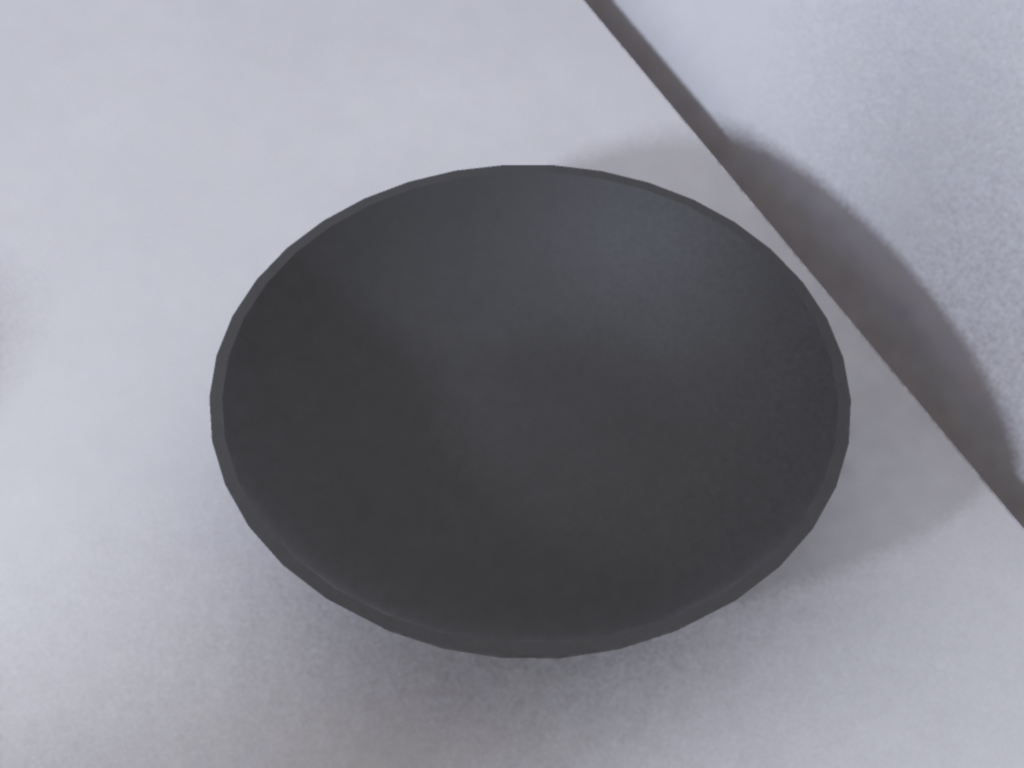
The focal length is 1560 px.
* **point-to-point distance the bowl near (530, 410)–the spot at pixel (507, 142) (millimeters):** 110
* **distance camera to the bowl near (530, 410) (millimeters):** 405
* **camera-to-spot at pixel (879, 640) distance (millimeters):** 365
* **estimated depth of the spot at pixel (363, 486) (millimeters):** 388
